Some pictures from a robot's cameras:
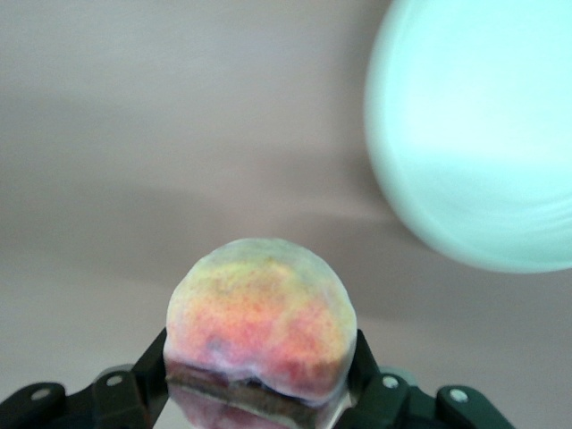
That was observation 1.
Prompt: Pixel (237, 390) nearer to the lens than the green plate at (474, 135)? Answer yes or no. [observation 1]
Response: Yes.

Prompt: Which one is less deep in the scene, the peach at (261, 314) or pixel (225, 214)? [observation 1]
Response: The peach at (261, 314).

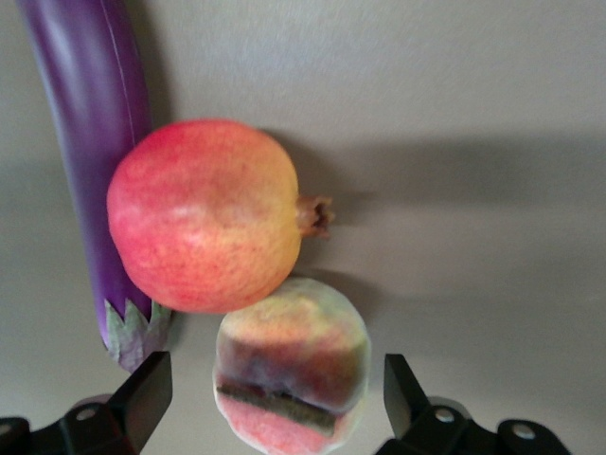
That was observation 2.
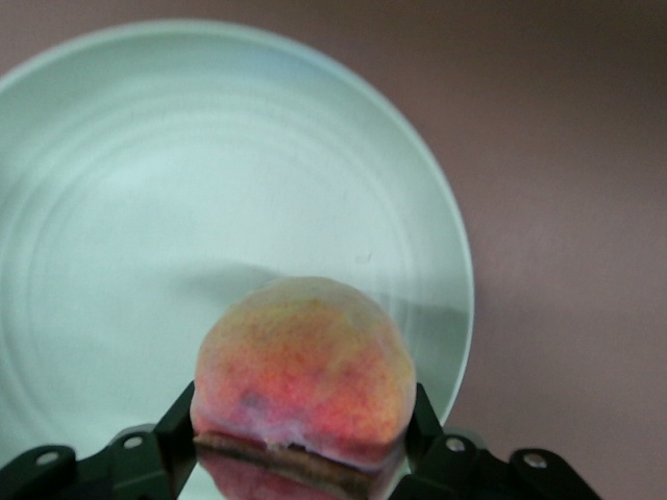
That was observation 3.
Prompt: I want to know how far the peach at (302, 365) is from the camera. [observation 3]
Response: Around 108 mm.

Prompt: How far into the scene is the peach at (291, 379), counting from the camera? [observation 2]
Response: Around 146 mm.

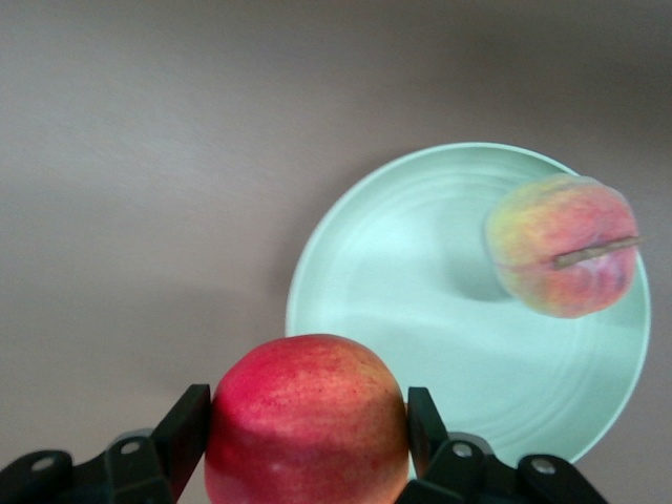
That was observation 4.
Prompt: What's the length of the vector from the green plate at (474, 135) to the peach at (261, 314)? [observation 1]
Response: Around 204 mm.

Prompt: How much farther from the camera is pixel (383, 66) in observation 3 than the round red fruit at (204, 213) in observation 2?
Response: 79 mm.

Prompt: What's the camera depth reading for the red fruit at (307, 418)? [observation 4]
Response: Around 131 mm.

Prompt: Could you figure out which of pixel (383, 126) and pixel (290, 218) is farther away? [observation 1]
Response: Pixel (290, 218).

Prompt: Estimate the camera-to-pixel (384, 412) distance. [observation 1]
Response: Around 94 mm.

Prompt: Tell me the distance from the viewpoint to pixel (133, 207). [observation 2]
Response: Around 122 mm.

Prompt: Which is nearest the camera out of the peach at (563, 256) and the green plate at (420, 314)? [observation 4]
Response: The peach.

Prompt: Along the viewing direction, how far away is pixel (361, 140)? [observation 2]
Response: Around 170 mm.

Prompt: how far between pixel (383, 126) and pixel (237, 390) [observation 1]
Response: Around 182 mm.

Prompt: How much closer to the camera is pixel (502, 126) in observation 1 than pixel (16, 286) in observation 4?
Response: 38 mm.

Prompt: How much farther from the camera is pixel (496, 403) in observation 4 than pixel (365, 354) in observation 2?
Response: 126 mm.

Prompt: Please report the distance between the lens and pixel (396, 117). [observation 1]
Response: Around 228 mm.

